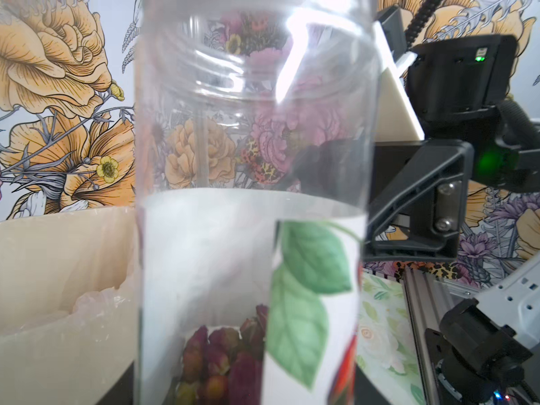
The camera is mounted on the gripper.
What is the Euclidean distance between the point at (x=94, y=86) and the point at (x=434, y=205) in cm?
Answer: 65.3 centimetres.
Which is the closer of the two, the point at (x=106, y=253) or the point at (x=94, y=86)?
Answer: The point at (x=106, y=253).
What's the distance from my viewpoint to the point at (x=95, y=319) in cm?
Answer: 16.7 centimetres.
